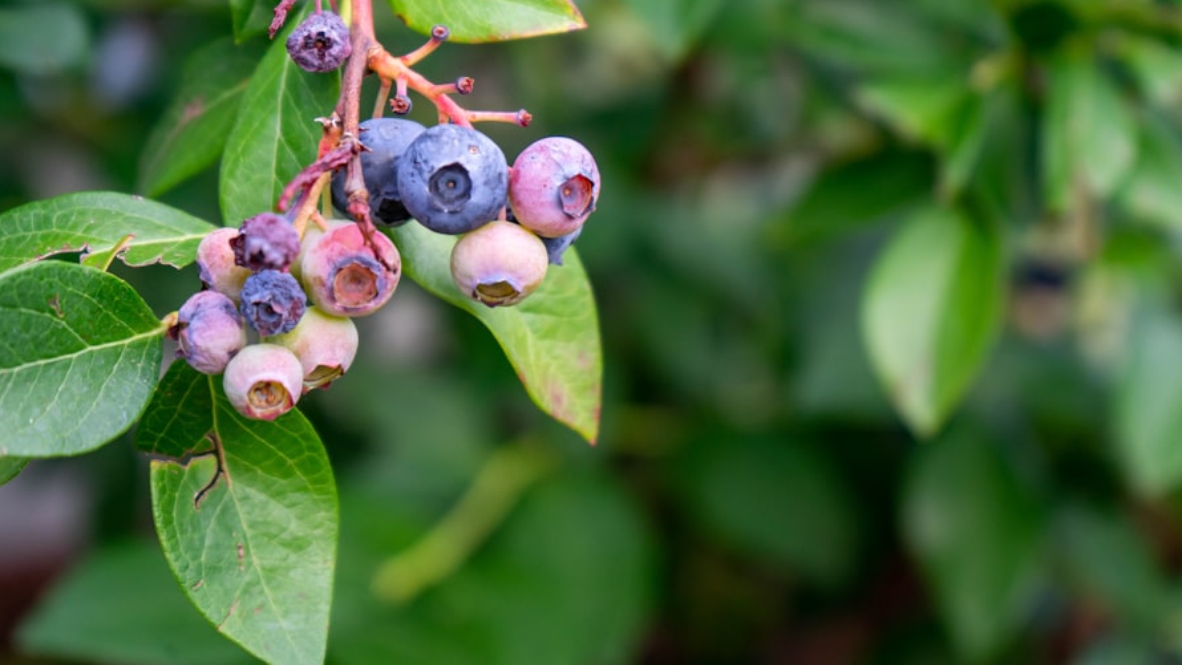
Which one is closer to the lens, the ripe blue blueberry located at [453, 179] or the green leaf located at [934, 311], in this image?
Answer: ripe blue blueberry
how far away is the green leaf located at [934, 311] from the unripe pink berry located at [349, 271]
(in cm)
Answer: 20.9
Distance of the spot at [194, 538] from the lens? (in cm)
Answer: 24.9
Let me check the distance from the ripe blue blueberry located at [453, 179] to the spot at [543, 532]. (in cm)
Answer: 34.6
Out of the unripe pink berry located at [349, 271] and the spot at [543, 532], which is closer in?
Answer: unripe pink berry located at [349, 271]
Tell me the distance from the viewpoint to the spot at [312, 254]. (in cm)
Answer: 23.8
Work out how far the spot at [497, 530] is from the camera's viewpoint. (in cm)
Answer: 57.6
